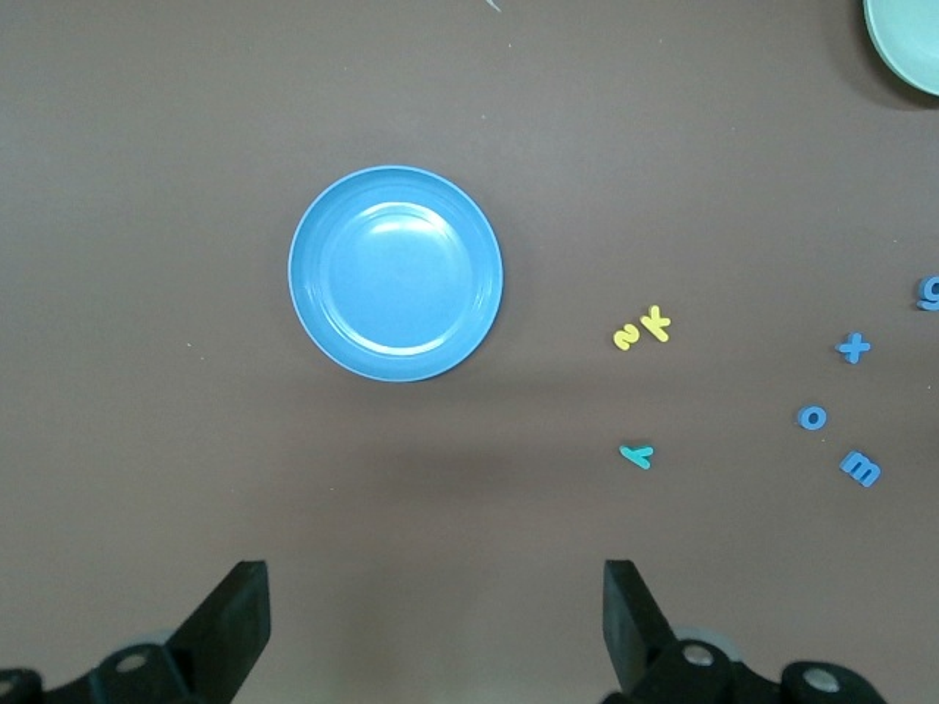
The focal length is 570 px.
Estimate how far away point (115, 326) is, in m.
0.557
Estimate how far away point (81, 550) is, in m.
0.603
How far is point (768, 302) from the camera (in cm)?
55.0
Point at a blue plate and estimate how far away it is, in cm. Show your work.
Position in the image: (396, 263)
Endpoints: (288, 273), (502, 273)
Apparent span = 502 - 288 = 214 px
Physical span ≈ 19.8 cm
Depth = focal length × physical span / apparent span = 570 × 19.8 / 214 = 52.7 cm
